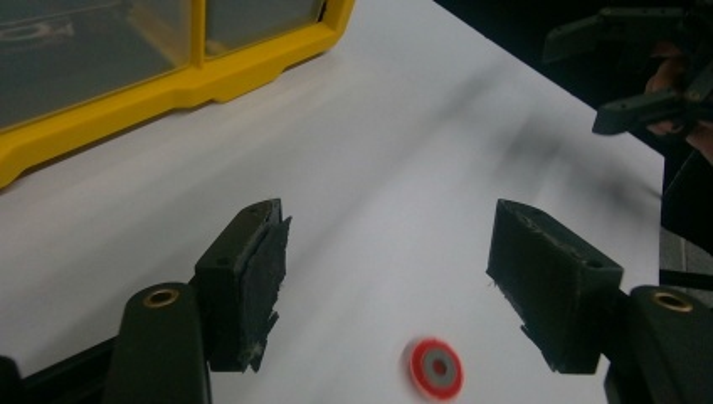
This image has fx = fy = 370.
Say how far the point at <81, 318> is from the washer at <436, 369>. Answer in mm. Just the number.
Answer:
158
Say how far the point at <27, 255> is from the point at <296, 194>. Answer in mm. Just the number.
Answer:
126
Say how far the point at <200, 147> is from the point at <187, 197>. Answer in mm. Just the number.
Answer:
37
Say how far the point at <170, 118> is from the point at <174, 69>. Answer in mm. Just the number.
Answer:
30
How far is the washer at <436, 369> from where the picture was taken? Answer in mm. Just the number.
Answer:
177
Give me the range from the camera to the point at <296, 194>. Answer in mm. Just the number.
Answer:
219
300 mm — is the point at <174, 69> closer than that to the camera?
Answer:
Yes
